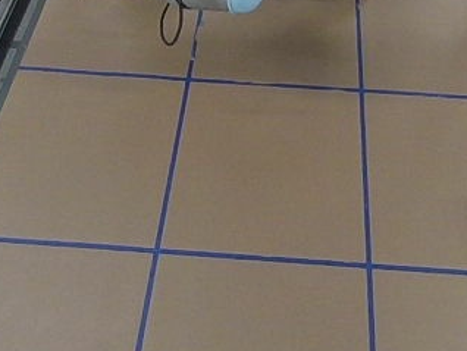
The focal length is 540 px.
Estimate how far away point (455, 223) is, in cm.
105.7
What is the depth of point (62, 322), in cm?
95.1
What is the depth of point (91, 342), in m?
0.930
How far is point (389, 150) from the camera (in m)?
1.150
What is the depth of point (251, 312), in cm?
95.8
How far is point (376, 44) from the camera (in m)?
1.318
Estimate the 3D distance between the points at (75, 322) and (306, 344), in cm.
40.4
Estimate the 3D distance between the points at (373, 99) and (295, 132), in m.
0.200
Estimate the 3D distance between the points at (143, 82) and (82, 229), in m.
0.358
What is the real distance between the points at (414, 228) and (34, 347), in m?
0.718
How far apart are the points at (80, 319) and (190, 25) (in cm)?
70.8
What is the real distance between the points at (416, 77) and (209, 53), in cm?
49.0
